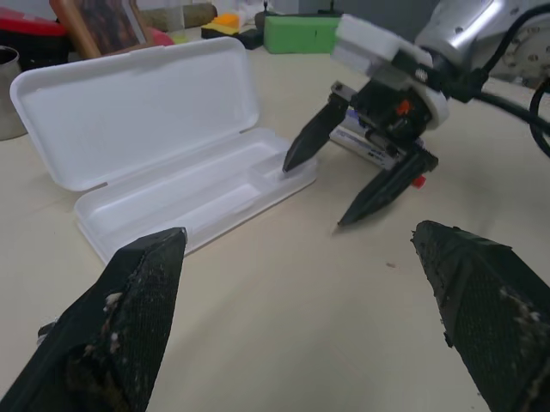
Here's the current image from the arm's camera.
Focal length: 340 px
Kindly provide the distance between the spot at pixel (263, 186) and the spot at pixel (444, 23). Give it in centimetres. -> 19.5cm
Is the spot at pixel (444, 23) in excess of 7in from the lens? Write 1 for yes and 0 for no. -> 1
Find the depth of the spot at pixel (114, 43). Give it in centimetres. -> 53.9cm
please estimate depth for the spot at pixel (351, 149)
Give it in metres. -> 0.384m
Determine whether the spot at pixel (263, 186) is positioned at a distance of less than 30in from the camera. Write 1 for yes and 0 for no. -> 1
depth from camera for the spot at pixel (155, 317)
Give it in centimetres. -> 7.4cm
